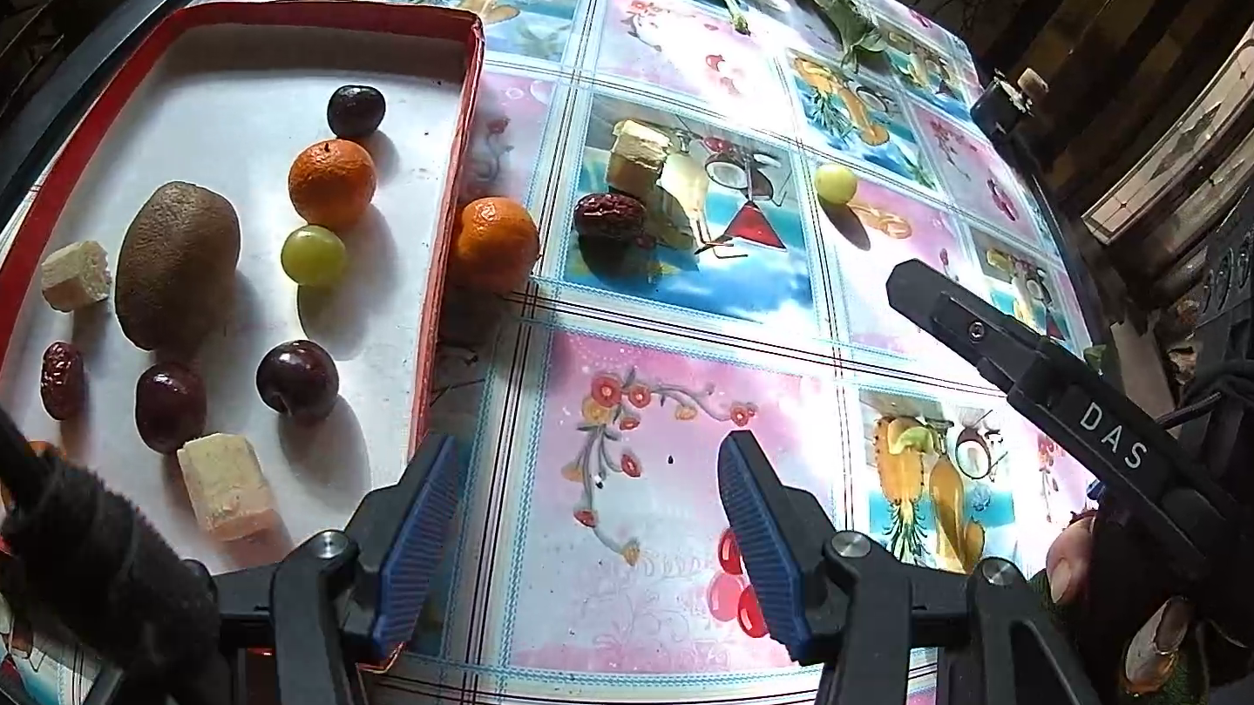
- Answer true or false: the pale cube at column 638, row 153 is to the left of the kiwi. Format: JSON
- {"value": "false"}
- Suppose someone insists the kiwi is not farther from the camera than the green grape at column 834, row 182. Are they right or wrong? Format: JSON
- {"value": "right"}
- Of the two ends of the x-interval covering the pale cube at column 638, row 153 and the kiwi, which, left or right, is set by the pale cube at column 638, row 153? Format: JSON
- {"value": "right"}
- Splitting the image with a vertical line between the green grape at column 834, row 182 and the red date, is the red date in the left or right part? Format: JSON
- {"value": "left"}
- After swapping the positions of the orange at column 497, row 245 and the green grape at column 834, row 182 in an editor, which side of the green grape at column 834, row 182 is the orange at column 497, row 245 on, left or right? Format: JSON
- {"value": "right"}
